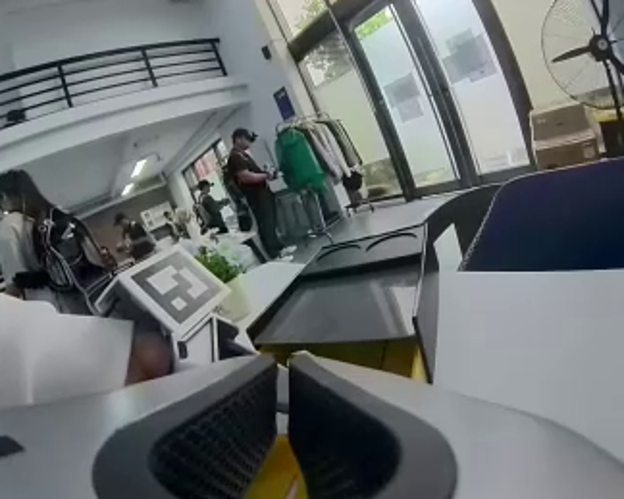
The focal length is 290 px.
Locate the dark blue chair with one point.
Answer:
[592, 218]

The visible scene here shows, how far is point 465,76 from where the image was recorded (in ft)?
8.35

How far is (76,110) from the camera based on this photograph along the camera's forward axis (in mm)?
2647

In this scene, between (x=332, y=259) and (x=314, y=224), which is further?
(x=314, y=224)

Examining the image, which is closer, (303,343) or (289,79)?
(303,343)

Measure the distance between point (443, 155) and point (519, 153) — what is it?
2.745ft

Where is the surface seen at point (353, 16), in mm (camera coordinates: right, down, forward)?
(561, -2807, 2897)

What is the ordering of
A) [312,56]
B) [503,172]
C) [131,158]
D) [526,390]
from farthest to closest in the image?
[131,158] > [312,56] > [503,172] > [526,390]

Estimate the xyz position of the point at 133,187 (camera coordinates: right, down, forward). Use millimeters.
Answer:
(-3867, -1281, 5562)

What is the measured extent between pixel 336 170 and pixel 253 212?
3.491ft

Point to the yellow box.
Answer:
(355, 359)

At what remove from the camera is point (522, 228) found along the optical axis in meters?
0.47

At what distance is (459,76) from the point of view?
2586mm

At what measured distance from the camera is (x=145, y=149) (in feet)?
15.00

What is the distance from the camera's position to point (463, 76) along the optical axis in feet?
8.41

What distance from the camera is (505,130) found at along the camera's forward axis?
8.396 feet

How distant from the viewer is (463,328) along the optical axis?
12.71 inches

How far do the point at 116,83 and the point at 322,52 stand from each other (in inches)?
117.60

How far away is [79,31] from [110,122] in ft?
5.79

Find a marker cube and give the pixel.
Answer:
(176, 293)
